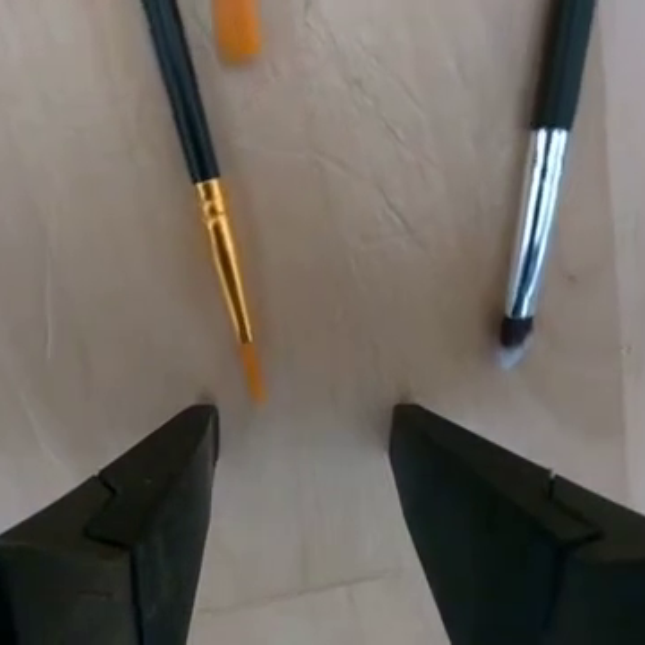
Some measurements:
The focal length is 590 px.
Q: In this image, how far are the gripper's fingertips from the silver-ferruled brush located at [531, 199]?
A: 5.4 cm.
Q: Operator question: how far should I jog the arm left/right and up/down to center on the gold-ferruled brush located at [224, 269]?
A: Left by 1.3 cm, then up by 3.2 cm.
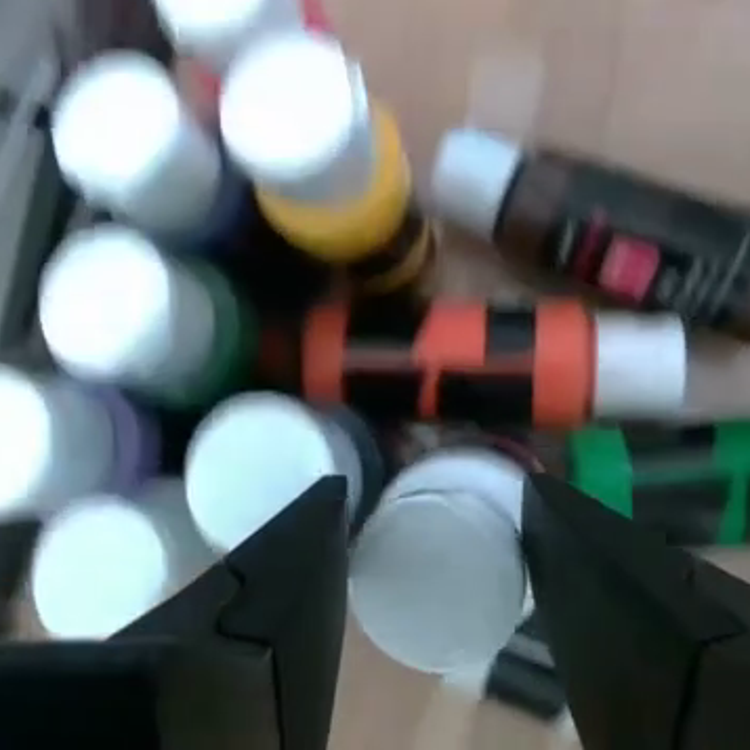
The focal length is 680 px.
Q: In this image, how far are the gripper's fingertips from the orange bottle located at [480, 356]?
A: 5.2 cm.
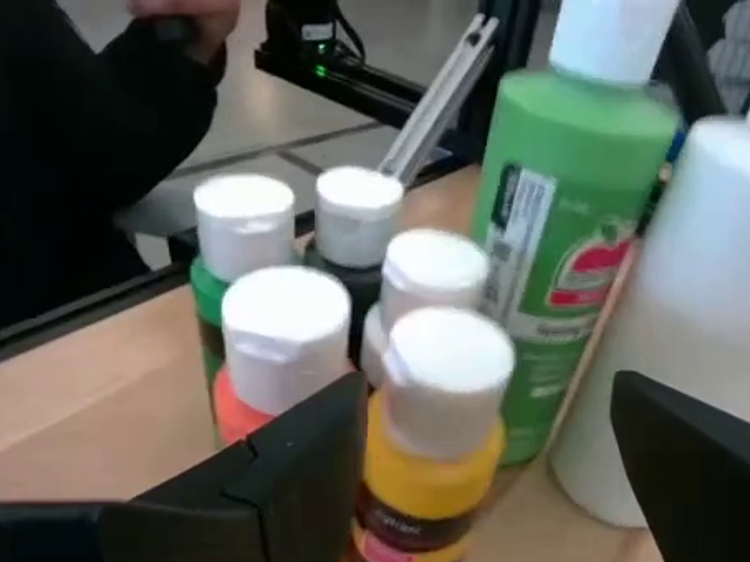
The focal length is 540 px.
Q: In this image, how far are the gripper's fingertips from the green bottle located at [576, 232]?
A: 5.7 cm.
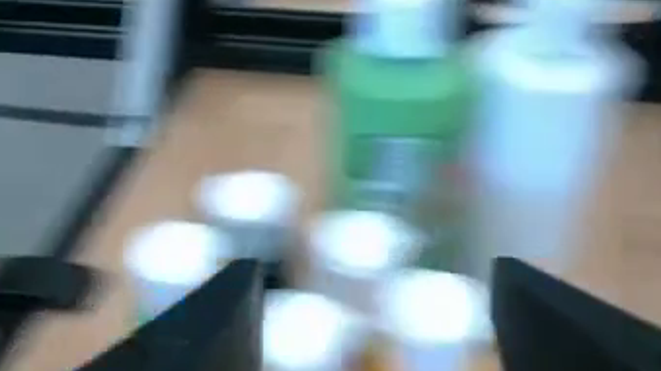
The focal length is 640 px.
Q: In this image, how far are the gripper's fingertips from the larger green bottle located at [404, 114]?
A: 10.7 cm.
